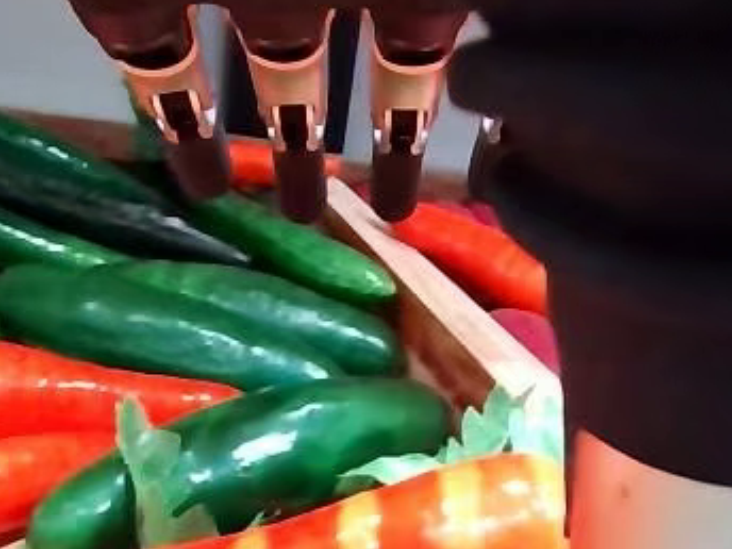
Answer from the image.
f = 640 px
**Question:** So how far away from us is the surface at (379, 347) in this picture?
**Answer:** The camera is 29.3 cm from the surface at (379, 347).

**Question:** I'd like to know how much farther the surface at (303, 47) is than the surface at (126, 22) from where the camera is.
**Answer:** Just about 2.9 cm.

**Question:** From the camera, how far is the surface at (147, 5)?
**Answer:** About 9.3 cm from the camera.

